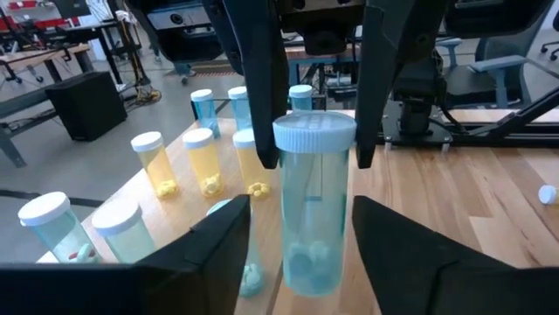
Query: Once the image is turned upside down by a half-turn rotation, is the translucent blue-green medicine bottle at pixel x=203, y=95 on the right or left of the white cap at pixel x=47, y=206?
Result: left
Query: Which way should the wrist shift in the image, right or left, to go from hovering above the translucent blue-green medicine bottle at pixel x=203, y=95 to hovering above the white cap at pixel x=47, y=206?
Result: left
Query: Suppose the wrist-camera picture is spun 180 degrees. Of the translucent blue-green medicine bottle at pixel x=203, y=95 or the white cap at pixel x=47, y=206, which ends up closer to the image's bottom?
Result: the translucent blue-green medicine bottle
